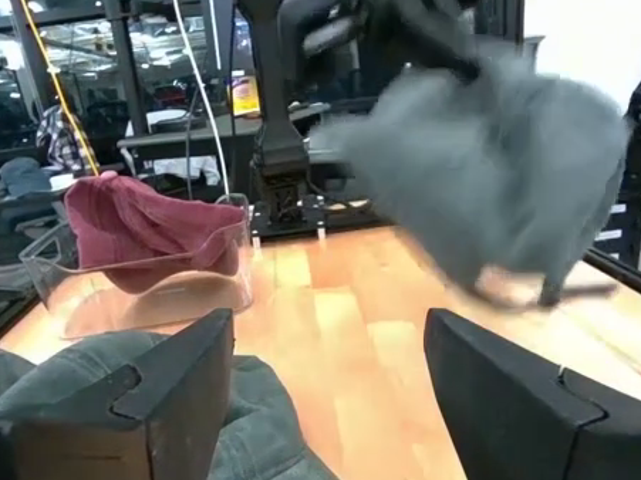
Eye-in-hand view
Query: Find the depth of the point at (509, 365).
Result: Looks like 7.6 cm.
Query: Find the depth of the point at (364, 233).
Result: Looks like 77.9 cm.
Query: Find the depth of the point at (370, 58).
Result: Looks like 34.3 cm.
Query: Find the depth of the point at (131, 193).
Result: Looks like 47.9 cm.
